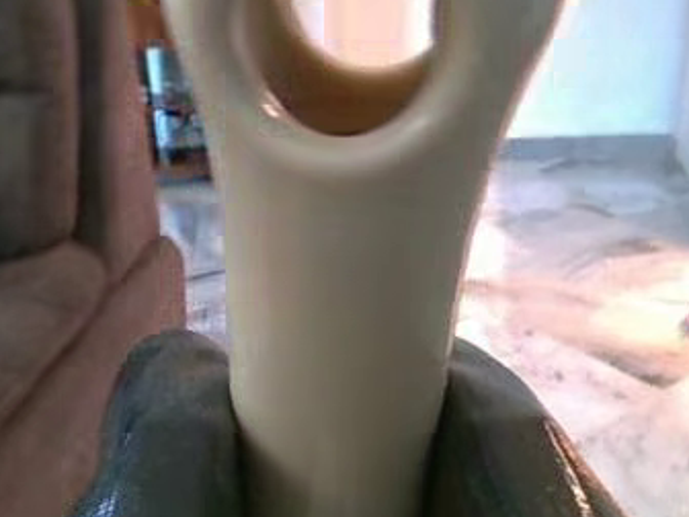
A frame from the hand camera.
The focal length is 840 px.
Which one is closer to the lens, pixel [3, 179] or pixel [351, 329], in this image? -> pixel [351, 329]
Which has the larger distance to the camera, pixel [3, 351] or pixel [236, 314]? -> pixel [3, 351]
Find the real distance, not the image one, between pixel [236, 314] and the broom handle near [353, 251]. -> 1.5cm
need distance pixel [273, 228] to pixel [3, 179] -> 89.7cm
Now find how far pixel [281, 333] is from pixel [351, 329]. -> 0.6cm
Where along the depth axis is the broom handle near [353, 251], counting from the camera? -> 6.4cm
